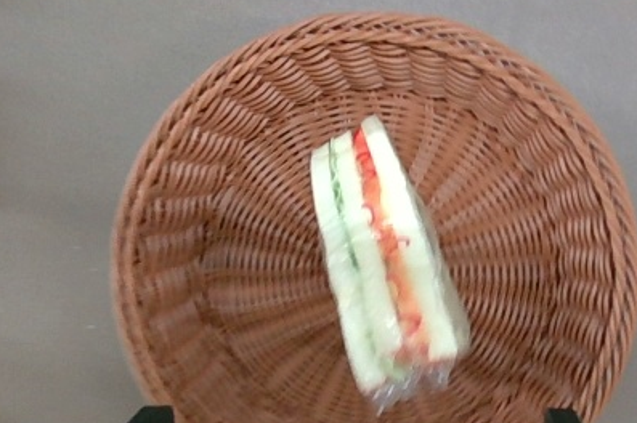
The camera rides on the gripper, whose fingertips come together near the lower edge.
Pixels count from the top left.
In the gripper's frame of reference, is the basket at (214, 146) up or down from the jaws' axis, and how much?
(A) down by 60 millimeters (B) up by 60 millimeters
B
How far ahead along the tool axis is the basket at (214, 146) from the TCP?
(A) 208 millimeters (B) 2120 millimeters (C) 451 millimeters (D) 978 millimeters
A
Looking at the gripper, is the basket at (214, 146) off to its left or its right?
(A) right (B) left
B
